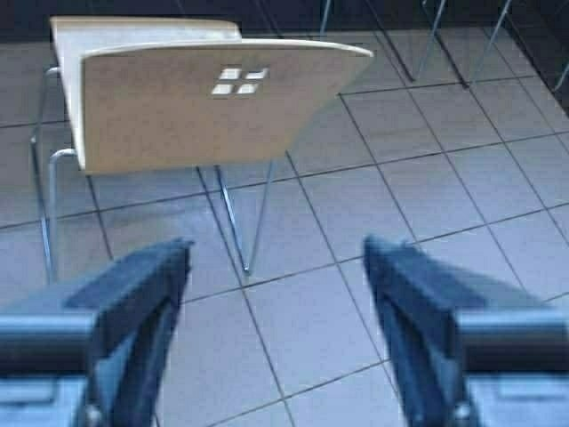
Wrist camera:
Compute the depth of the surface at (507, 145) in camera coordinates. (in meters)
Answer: I'd estimate 2.086 meters.
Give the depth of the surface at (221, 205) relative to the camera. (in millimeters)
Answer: Looks like 1587 millimeters.
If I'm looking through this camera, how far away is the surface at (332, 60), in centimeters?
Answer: The camera is 82.4 centimeters from the surface at (332, 60).
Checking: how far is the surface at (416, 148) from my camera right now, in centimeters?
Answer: About 193.5 centimeters from the camera.
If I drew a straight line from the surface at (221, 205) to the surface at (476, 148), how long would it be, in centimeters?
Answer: My estimate is 96.8 centimeters.
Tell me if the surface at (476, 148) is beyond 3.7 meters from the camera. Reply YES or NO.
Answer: NO
